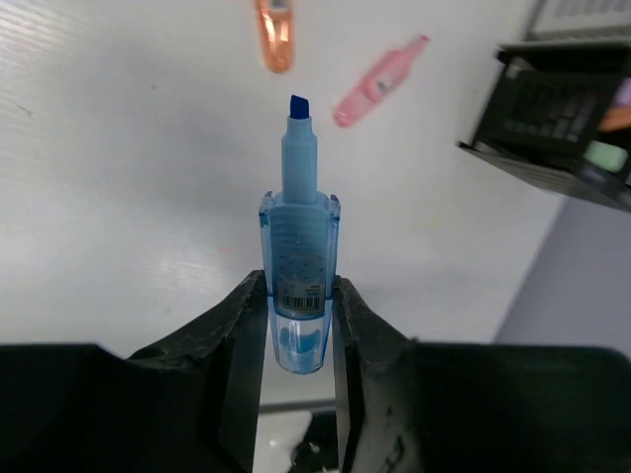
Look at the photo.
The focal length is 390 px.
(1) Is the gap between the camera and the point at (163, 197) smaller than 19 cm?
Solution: No.
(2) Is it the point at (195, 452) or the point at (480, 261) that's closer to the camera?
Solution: point at (195, 452)
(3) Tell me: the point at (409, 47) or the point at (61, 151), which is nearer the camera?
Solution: point at (61, 151)
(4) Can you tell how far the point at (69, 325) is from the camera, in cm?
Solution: 29.4
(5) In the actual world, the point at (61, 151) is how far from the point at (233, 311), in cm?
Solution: 22.1
